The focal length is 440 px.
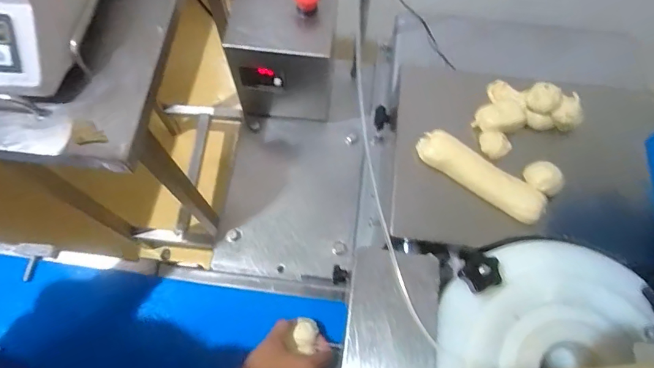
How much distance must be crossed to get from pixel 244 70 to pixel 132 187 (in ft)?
2.929

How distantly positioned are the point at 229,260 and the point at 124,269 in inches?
5.68

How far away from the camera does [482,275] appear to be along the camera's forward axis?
41.6cm

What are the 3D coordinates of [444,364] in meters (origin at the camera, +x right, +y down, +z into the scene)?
(0.113, 0.172, 0.419)

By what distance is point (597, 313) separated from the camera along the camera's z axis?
42.0cm

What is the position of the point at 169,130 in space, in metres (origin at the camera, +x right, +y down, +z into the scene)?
(-0.545, -0.184, 1.517)

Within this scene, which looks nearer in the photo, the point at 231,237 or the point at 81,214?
the point at 231,237

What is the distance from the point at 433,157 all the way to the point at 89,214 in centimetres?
101.9

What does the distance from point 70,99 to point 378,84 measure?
469 mm

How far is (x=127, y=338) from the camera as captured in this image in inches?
22.92

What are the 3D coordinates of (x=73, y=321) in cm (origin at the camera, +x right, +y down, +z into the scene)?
(-34.3, 18.5, 59.0)

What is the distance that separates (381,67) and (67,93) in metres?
0.483

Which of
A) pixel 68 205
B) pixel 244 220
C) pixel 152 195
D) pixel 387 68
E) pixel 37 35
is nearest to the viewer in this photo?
pixel 37 35

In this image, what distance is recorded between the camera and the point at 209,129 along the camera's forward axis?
1524 millimetres

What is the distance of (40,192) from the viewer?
3.620 feet

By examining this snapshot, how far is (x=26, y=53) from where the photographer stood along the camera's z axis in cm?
45.2

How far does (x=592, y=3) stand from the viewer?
30.70 inches

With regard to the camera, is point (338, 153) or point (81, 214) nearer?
point (338, 153)

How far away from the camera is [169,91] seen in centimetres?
154.7

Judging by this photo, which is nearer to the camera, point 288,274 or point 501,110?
point 501,110

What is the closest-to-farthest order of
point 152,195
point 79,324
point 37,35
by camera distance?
point 37,35 < point 79,324 < point 152,195

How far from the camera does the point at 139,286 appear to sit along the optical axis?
60.6cm
